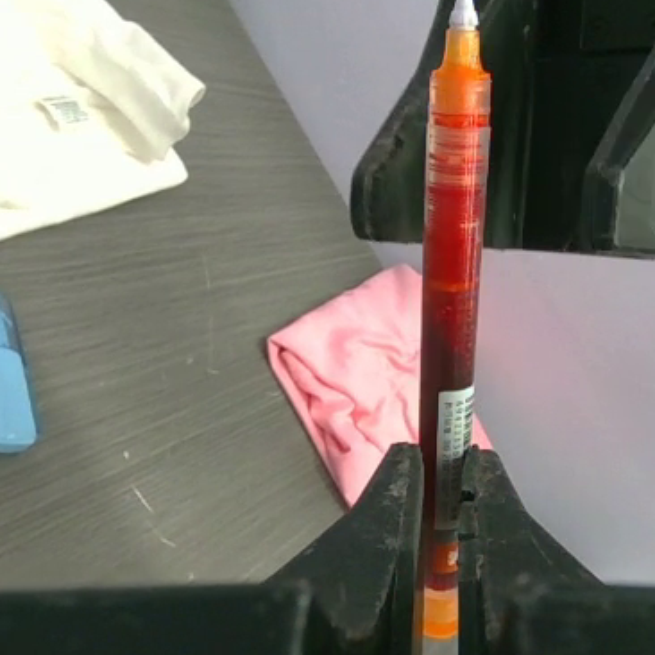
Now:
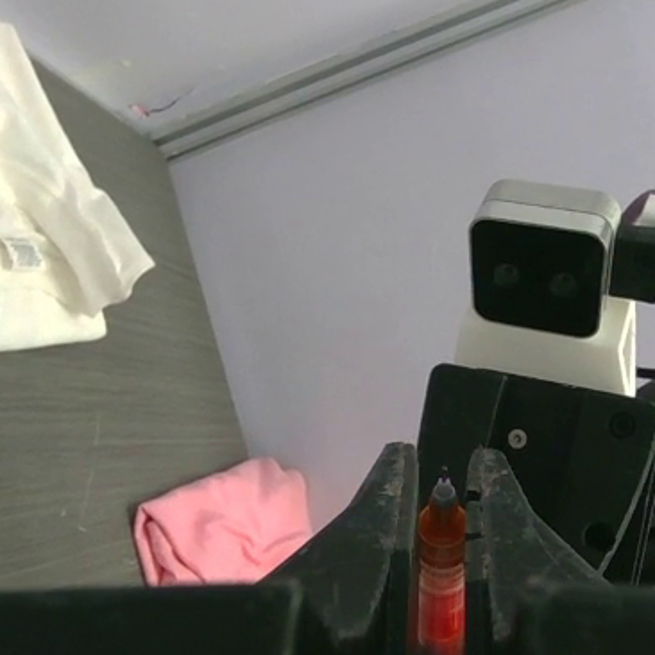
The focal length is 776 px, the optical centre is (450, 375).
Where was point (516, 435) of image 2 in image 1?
moved
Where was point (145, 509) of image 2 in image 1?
[275, 340]
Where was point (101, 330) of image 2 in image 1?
[181, 173]
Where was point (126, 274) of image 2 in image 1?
[176, 105]
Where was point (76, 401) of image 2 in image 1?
[175, 250]
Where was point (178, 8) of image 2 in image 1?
out of view
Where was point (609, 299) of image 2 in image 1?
moved
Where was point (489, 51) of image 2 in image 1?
out of view
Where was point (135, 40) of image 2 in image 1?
out of view
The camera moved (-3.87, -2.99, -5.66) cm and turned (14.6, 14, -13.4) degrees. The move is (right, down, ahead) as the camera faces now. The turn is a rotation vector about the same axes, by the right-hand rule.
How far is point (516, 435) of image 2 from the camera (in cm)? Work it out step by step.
In image 1: it moved, so can't triangulate
Depth ≈ 21.9 cm
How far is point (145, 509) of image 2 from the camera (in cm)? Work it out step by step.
In image 1: (275, 340)
Lens distortion: small
Corrected for the turn = (275, 340) rotated by (-14.6, -14, 13.4) degrees = (46, 477)
Shift in x = 46 - 145 = -99 px
Pixels from centre = 46 - 450 = -404 px
Depth = (focal length × move right - pixels from centre × move ahead) / shift = (776 × (-3.87) - (-404) × (-5.66)) / (-99) = (-3003.12 - 2286.64) / (-99) = -5289.76 / (-99) = 53.4 cm
